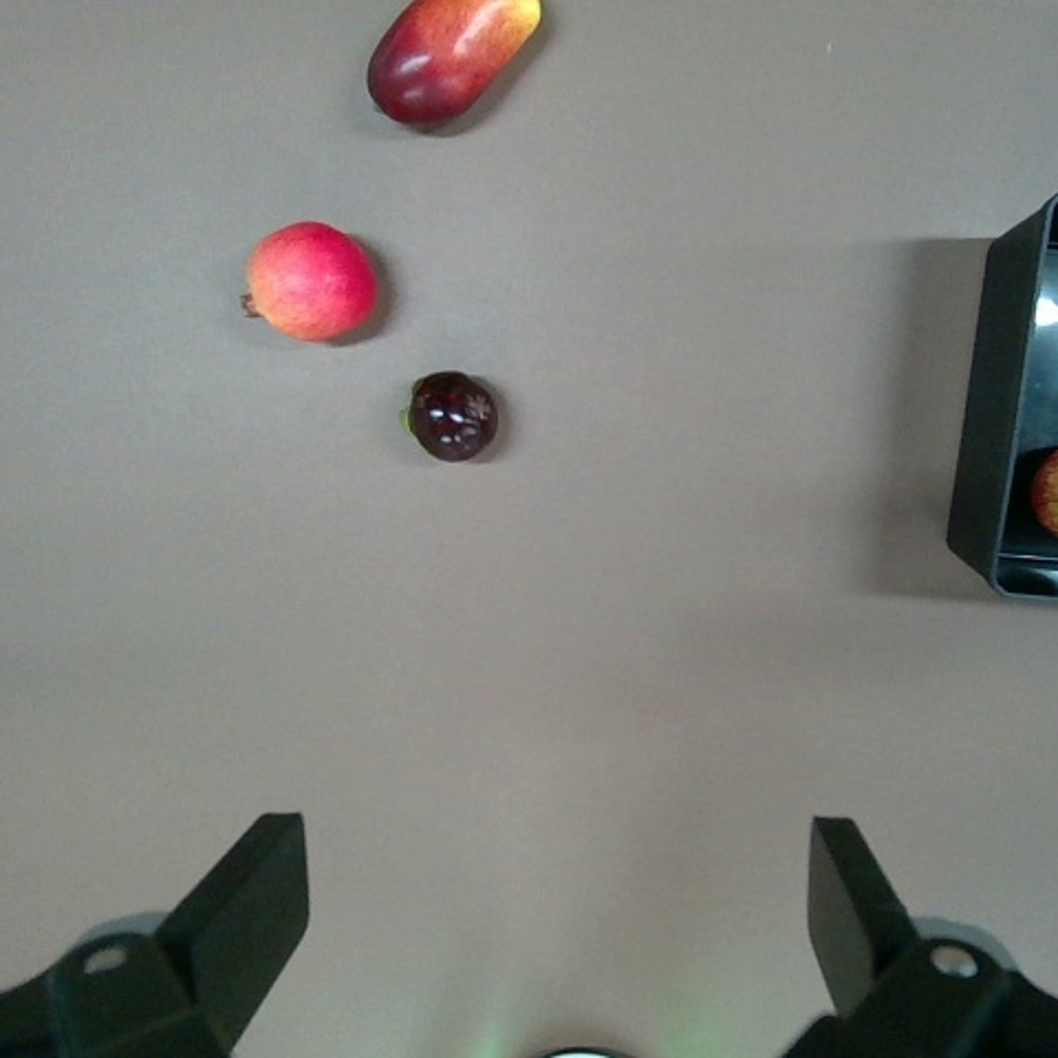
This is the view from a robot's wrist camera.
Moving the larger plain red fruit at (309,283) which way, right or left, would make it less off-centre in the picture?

right

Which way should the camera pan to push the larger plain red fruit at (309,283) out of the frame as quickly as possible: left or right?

right

